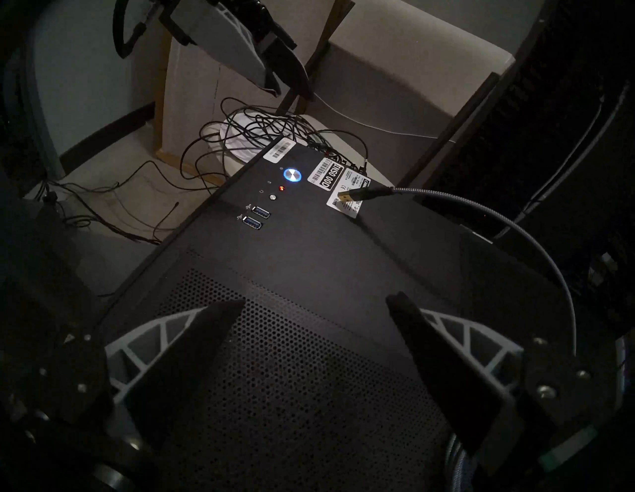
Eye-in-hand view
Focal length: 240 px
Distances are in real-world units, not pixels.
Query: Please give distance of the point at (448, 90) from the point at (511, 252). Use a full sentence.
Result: A straight line from the point at (448, 90) to the point at (511, 252) would be 16.0 inches long.
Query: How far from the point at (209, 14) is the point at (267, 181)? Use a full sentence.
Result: In the real scene, the point at (267, 181) and the point at (209, 14) are separated by 5.2 inches, point to point.
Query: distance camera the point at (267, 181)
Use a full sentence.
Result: The point at (267, 181) has a depth from the camera of 8.7 inches.
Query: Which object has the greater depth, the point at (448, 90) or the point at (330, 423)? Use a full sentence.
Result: Checking the point at (448, 90) against the point at (330, 423), the farther from the camera turns out to be the point at (448, 90).
